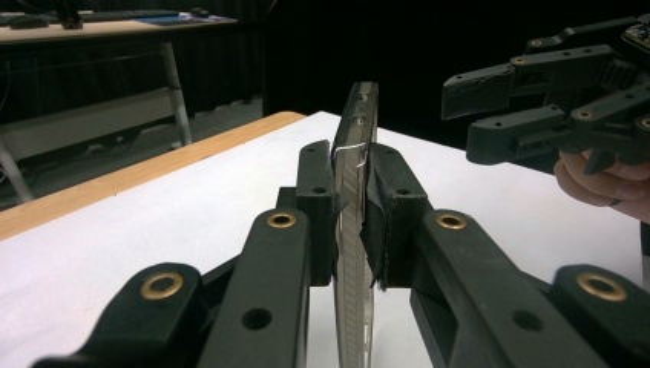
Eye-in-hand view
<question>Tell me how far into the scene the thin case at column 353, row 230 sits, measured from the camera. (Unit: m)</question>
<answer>0.10 m</answer>
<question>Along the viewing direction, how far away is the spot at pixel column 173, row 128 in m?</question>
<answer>2.20 m</answer>
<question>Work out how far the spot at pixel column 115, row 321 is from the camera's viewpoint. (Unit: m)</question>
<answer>0.05 m</answer>
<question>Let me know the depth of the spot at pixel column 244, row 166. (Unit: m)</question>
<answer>0.47 m</answer>
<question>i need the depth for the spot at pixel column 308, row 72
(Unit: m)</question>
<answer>1.51 m</answer>
